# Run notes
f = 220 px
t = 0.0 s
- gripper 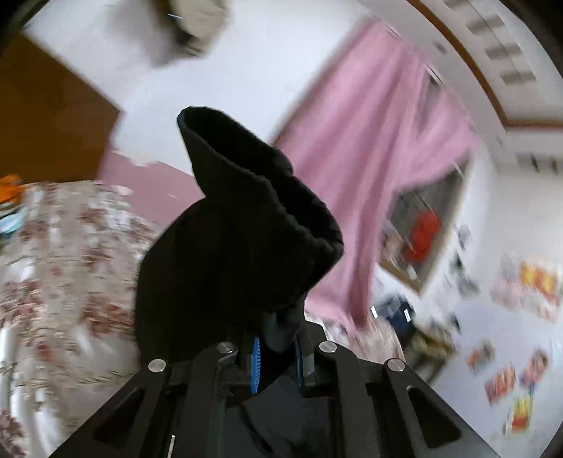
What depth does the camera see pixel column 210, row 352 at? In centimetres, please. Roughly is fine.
7 cm

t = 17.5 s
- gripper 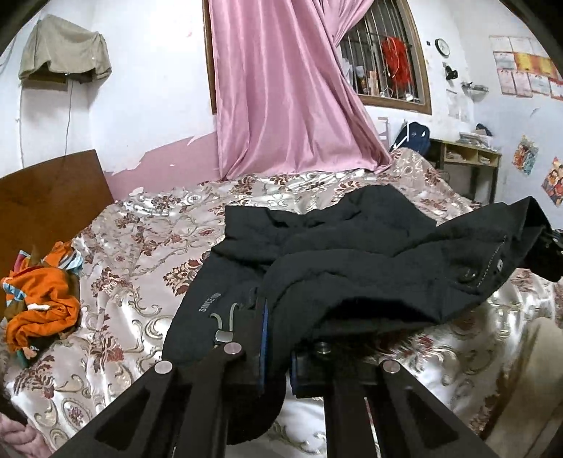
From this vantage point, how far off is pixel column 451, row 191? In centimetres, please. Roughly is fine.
85 cm

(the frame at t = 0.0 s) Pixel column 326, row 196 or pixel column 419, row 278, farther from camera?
pixel column 419, row 278

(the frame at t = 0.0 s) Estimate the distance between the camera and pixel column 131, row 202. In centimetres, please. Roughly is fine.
108 cm

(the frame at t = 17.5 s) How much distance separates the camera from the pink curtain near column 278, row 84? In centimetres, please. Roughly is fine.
116 cm

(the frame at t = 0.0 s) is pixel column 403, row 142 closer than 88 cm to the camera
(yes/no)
no

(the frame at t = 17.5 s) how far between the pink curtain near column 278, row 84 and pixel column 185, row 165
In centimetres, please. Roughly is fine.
77 cm

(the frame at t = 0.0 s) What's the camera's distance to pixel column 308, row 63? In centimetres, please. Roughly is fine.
123 cm

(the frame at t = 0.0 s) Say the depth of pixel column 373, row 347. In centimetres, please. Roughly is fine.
112 cm

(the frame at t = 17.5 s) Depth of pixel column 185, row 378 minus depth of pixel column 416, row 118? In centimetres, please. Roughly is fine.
-139 cm

